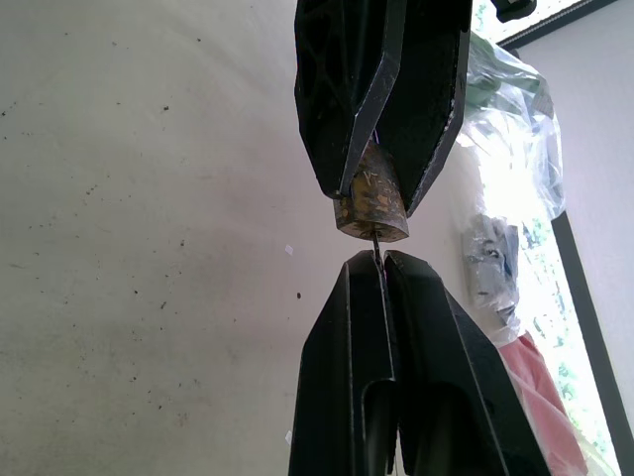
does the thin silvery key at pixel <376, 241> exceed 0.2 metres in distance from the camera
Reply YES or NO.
NO
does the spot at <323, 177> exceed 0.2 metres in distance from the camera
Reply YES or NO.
NO
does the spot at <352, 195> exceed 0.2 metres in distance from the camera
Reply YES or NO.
NO
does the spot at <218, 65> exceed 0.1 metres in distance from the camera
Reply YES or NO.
YES
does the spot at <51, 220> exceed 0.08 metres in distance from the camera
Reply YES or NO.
YES
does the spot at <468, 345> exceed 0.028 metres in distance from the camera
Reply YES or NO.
YES
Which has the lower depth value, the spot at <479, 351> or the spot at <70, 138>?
the spot at <479, 351>
